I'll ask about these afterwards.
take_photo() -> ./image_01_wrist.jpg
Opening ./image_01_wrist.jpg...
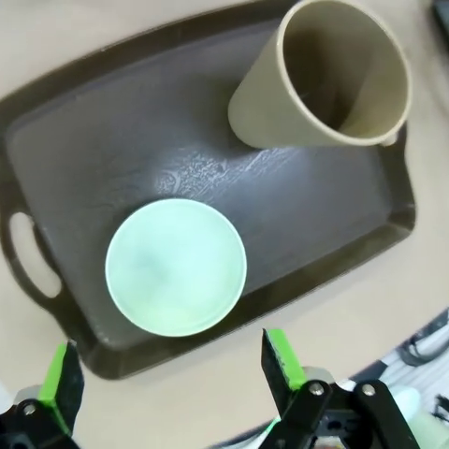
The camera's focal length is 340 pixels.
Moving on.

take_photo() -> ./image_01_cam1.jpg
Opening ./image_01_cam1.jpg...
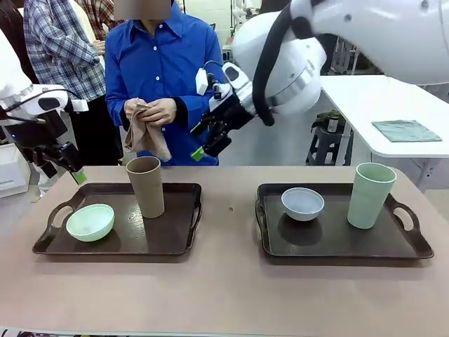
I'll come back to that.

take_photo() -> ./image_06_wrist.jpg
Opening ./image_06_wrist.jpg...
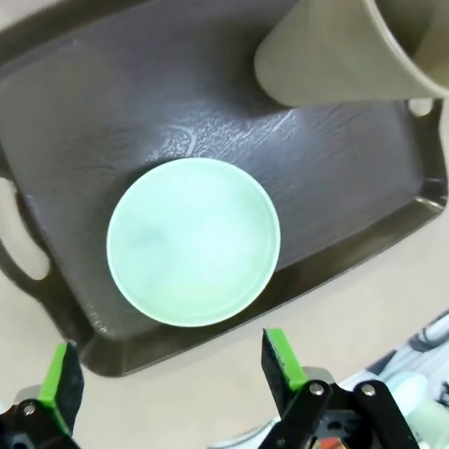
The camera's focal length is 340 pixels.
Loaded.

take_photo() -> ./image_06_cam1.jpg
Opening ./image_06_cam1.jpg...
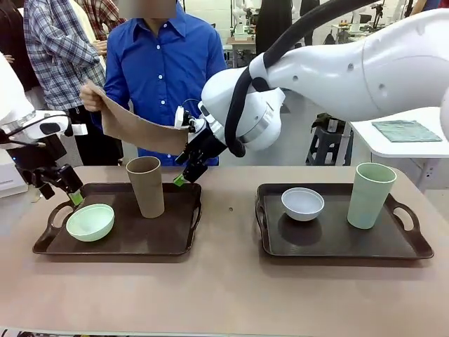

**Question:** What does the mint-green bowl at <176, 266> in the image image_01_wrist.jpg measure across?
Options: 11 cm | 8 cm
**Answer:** 11 cm

